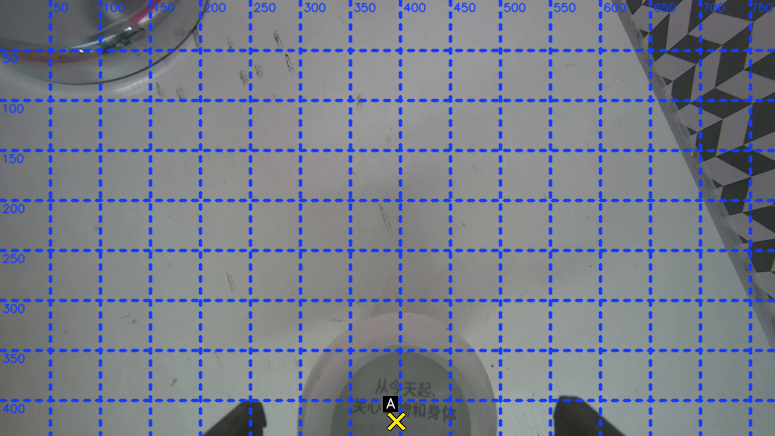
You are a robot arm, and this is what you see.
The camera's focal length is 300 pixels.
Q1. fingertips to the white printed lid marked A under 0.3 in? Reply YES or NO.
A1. NO.

